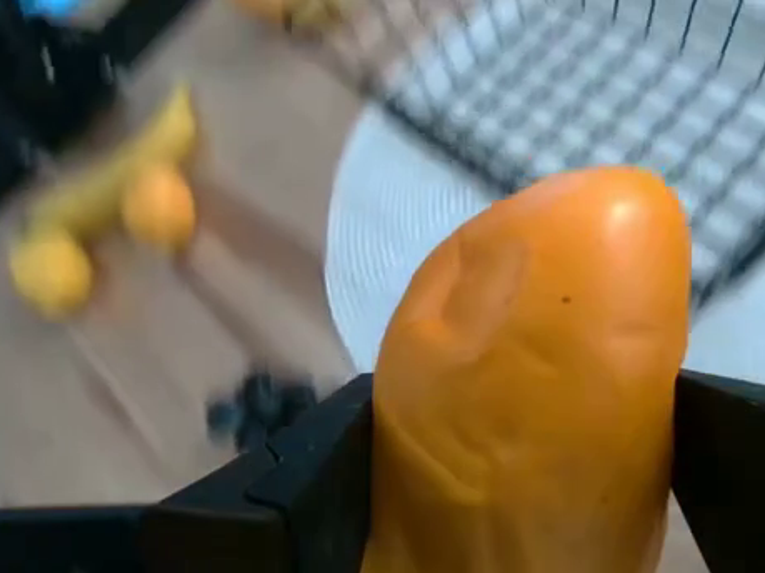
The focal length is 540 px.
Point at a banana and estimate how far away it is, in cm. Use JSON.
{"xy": [79, 205], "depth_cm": 43.6}
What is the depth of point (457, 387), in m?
0.082
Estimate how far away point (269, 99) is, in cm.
46.7
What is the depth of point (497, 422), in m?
0.080
